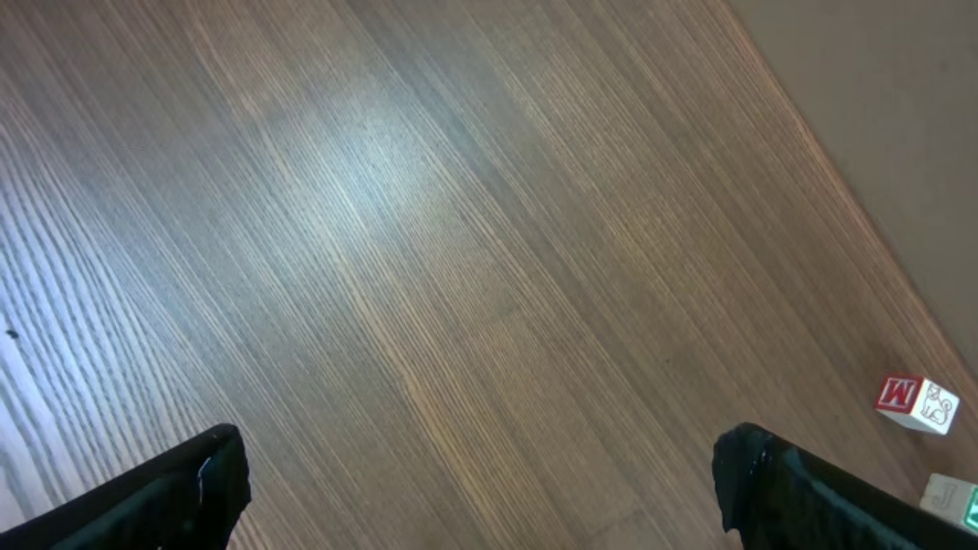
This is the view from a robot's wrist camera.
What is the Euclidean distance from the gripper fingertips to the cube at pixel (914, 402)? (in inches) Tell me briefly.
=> Something like 15.6 inches.
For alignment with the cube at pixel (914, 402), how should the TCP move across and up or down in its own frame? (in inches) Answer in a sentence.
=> It's 11.8 inches right and 6.4 inches down.
